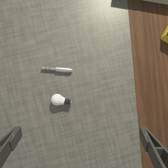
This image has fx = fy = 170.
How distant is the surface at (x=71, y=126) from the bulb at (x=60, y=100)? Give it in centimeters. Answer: 6.3 cm.
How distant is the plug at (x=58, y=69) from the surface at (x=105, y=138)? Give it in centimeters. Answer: 17.2 cm.
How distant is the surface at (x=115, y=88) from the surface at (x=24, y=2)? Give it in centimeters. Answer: 26.6 cm.
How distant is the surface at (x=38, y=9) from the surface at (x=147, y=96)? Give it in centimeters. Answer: 29.8 cm.
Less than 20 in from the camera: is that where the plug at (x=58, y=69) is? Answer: Yes.
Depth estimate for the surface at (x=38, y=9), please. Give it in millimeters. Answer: 363 mm.
